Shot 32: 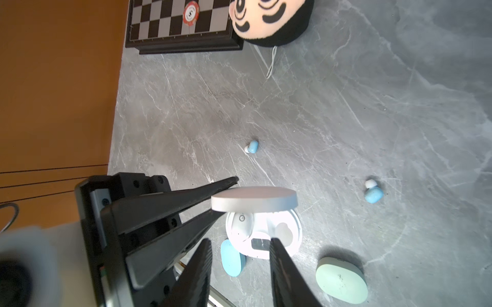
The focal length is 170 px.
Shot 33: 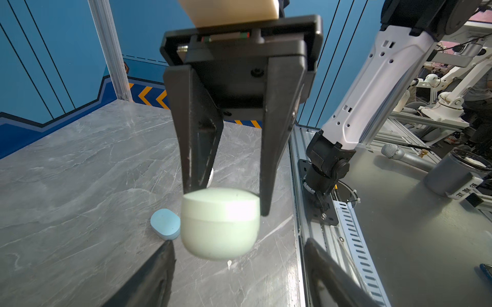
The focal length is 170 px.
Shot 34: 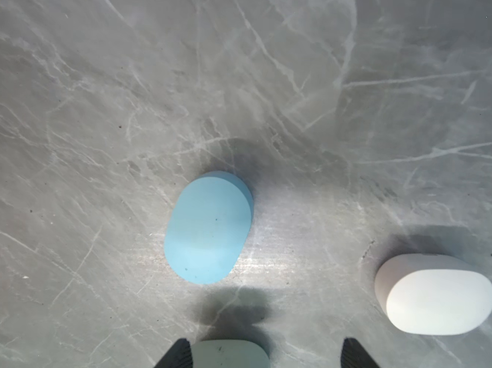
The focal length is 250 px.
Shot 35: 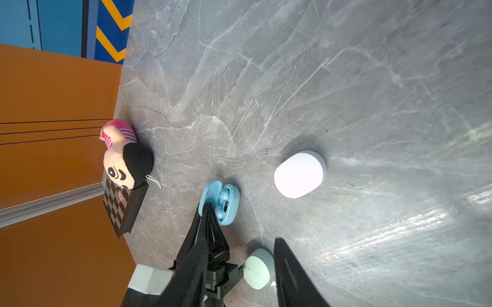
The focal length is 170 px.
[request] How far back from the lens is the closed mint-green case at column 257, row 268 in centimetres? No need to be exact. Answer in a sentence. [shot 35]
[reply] It's roughly 25cm from the lens.
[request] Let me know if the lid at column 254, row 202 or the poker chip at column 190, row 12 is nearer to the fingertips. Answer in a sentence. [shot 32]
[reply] That's the lid.
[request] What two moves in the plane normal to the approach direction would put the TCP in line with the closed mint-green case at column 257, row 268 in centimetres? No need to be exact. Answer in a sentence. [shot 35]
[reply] 3cm right and 17cm down should do it.
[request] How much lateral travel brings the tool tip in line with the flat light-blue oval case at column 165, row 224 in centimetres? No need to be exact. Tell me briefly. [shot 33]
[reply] Probably 13cm left.
